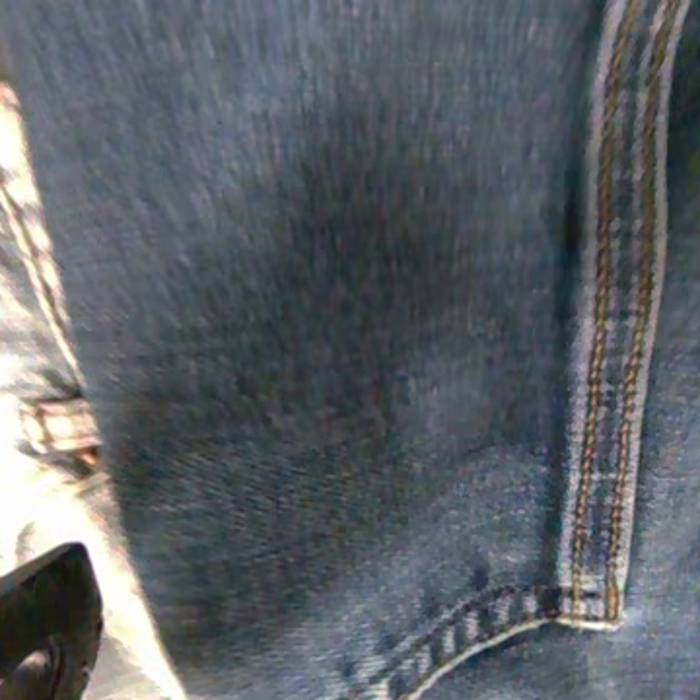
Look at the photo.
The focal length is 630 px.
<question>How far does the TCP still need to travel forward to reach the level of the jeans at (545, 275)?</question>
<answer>Looks like 4.1 cm.</answer>
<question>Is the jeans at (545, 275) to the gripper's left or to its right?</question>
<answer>Easy: right.</answer>
